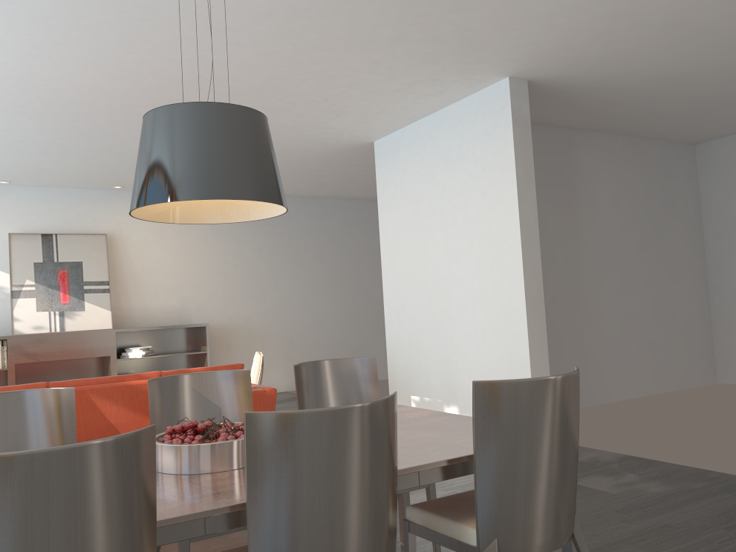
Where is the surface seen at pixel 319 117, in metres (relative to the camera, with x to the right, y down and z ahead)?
(-0.48, -1.57, 6.53)

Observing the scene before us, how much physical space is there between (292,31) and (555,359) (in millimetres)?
4468

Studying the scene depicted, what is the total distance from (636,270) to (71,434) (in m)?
6.90

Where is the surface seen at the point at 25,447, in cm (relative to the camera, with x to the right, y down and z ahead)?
(-140, 70, 270)

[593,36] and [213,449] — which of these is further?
[593,36]

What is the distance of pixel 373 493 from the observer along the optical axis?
70.8 inches

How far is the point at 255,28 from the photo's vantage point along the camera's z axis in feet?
14.5

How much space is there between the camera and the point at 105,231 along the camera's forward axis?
9.32m

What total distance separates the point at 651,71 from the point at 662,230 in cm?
303

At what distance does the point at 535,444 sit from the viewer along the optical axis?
82.6 inches

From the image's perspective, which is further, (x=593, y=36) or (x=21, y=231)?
(x=21, y=231)

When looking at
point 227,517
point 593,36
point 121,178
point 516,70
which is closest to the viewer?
point 227,517

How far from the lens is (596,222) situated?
764 cm

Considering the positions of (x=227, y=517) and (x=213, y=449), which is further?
(x=213, y=449)

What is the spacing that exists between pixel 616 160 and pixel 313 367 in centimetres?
585

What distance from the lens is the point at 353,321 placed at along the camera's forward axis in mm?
11252

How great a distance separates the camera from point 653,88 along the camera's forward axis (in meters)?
6.23

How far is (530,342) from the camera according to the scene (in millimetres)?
5552

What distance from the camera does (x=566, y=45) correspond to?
16.5 ft

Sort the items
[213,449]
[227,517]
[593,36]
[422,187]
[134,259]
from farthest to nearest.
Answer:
[134,259]
[422,187]
[593,36]
[213,449]
[227,517]

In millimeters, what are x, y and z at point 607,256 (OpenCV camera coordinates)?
(2803, -226, 7690)

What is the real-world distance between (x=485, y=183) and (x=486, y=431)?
414 centimetres

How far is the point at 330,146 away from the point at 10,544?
668 centimetres
